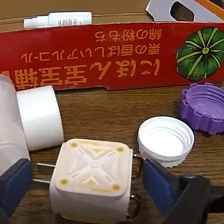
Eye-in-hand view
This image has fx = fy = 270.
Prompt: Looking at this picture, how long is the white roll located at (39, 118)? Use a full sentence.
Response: The actual length of the white roll located at (39, 118) is close to 1.6 in.

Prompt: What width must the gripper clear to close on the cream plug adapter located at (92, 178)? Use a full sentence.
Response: The breadth of the cream plug adapter located at (92, 178) is about 1.7 in.

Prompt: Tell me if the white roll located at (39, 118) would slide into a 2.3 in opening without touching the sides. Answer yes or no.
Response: yes

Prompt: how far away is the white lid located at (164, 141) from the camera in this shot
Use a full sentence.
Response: The z-distance from the camera to the white lid located at (164, 141) is 7.3 in.

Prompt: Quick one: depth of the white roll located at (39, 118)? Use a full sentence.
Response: The z-distance from the camera to the white roll located at (39, 118) is 6.9 in.

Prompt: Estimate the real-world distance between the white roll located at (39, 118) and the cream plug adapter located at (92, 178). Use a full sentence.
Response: The segment joining the white roll located at (39, 118) and the cream plug adapter located at (92, 178) has a length of 2.2 in.

